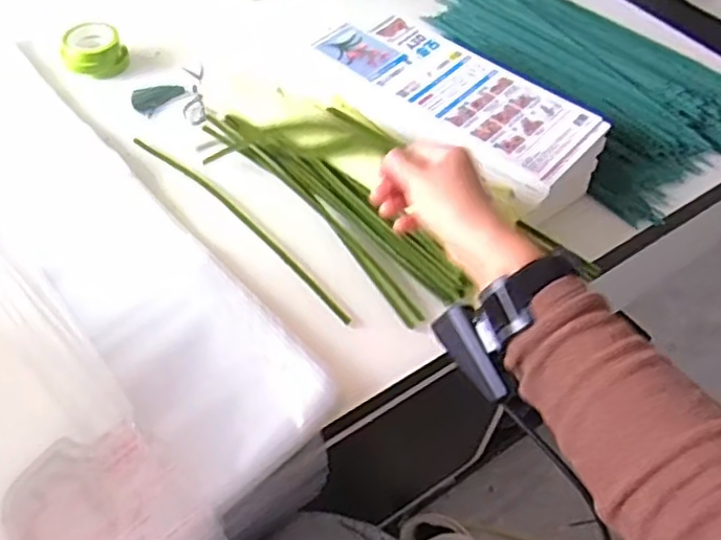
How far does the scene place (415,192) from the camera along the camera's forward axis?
1.588ft

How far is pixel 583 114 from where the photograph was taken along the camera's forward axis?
0.67m

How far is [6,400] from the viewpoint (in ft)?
1.63

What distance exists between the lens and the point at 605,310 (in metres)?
0.41

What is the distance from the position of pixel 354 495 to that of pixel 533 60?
2.161 feet

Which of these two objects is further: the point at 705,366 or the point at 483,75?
the point at 705,366

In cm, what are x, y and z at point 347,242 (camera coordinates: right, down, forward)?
(-1.2, -2.5, 60.8)

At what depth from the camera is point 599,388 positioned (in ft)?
1.25

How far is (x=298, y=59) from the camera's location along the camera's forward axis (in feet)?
2.34

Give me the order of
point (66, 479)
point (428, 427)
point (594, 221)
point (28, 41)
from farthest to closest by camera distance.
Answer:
point (428, 427) > point (28, 41) > point (594, 221) > point (66, 479)

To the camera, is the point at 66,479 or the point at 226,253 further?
the point at 226,253

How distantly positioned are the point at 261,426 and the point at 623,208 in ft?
1.32

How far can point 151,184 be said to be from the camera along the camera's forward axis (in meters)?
0.65

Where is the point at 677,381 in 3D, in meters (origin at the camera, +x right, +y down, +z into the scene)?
(0.168, 0.059, 0.375)

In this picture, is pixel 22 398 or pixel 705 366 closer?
pixel 22 398

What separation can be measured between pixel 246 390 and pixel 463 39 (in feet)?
1.74

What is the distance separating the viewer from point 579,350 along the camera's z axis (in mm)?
394

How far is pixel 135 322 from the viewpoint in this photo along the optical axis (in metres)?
0.54

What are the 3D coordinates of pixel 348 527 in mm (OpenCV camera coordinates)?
(-11, 236, 629)

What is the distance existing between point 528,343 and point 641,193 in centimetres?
33.2

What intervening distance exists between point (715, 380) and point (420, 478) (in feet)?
2.08

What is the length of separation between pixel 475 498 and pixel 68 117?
0.77 m

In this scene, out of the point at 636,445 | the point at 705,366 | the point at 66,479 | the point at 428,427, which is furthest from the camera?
the point at 705,366
